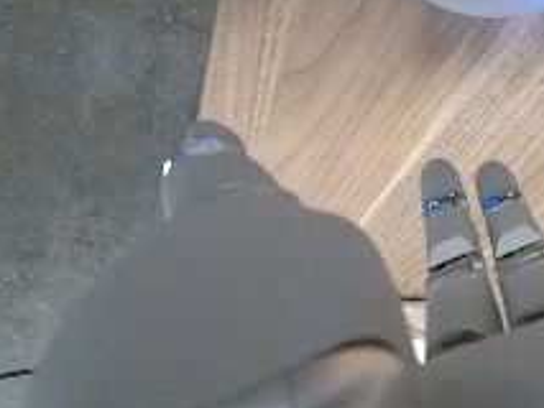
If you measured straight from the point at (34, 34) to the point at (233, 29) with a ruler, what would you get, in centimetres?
My estimate is 97.3 cm.
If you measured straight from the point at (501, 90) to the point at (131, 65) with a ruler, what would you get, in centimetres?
My estimate is 96.8 cm.
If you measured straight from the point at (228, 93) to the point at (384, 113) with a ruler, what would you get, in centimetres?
My estimate is 7.2 cm.
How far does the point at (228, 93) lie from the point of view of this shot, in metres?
0.268 m or so.
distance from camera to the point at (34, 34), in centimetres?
I'd say 110.7 cm.
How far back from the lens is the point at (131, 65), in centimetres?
Somewhere near 113.0 cm.
